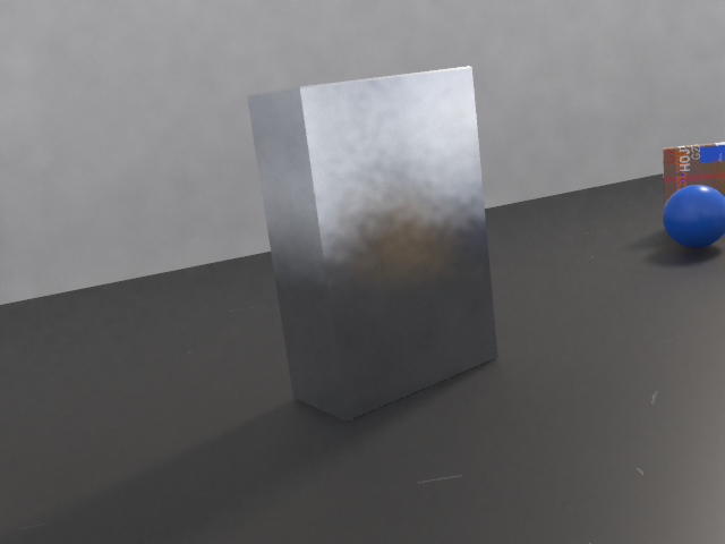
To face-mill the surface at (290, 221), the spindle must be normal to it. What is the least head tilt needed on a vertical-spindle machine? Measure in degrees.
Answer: 90
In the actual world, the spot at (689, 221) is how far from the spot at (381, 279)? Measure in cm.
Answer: 28
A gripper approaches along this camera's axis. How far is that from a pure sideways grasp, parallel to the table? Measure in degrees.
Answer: 13
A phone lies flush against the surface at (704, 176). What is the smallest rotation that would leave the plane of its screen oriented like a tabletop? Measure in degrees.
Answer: 90
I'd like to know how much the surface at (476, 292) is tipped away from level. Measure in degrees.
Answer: 90
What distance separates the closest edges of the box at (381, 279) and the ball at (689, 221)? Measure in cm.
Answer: 21
